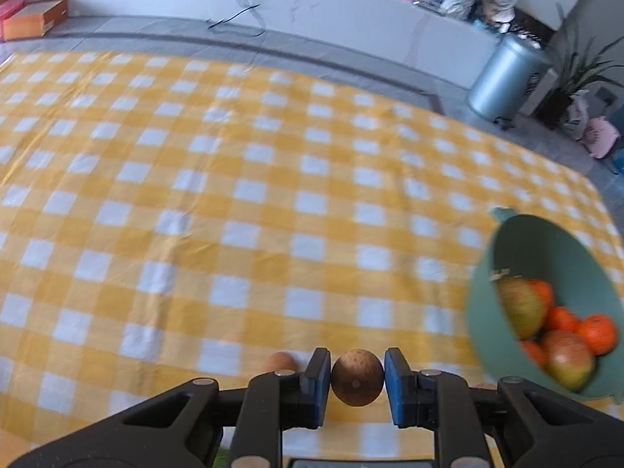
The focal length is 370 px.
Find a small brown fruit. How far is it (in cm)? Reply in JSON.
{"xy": [358, 376], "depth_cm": 13.3}
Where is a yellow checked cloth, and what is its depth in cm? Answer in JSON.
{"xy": [163, 222], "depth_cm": 30.2}
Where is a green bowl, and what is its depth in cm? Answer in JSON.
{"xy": [531, 247], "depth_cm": 38.1}
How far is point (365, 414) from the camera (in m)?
0.275
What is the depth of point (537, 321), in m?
0.316
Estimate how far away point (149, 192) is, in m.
0.312
